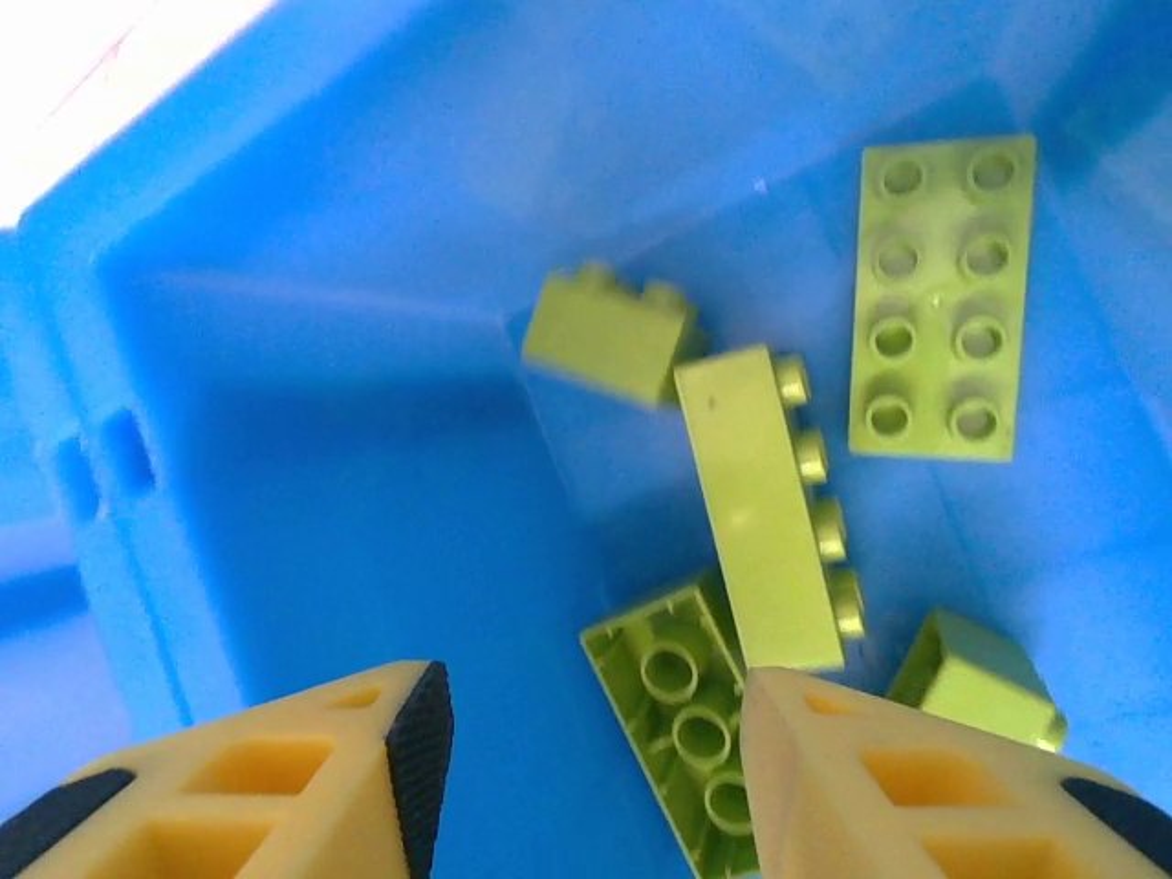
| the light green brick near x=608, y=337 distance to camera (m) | 0.15 |
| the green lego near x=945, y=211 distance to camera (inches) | 6 |
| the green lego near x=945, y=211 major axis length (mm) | 64 |
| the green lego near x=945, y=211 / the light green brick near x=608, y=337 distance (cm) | 7 |
